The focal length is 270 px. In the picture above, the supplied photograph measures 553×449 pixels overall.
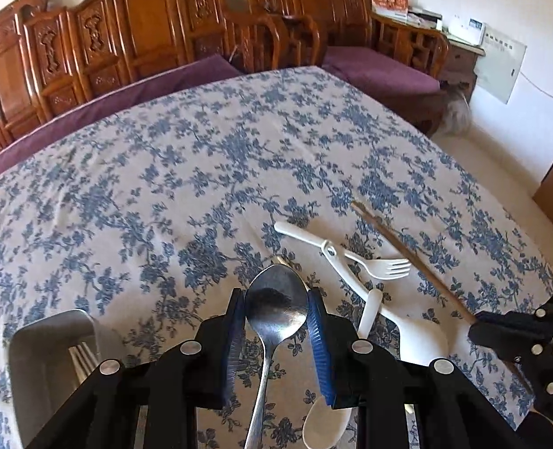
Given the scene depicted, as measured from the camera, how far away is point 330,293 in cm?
24.9

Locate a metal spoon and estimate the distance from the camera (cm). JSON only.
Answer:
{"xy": [271, 325], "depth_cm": 12.2}

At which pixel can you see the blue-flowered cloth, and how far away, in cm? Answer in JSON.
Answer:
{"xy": [171, 174], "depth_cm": 36.0}

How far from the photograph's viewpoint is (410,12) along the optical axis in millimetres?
1154

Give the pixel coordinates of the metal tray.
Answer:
[38,352]

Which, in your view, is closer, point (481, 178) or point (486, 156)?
point (481, 178)

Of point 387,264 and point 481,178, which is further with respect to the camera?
point 481,178

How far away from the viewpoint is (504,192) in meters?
1.09

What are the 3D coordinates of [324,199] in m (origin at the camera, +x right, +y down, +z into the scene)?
(0.058, -0.030, 0.326)

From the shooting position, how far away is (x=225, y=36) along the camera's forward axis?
3.260 ft

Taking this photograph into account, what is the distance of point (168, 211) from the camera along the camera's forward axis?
31.5 cm

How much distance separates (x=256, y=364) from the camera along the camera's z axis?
0.681ft

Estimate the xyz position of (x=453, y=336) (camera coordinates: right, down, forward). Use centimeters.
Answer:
(17.4, 11.0, 21.1)

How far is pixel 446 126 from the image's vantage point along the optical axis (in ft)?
4.42

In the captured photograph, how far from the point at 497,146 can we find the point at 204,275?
183.9 cm

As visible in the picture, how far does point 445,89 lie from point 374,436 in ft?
5.67

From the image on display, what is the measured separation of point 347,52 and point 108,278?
1299mm

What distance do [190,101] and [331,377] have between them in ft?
1.88

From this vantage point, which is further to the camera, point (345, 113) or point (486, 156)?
point (486, 156)

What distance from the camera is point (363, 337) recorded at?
0.693ft
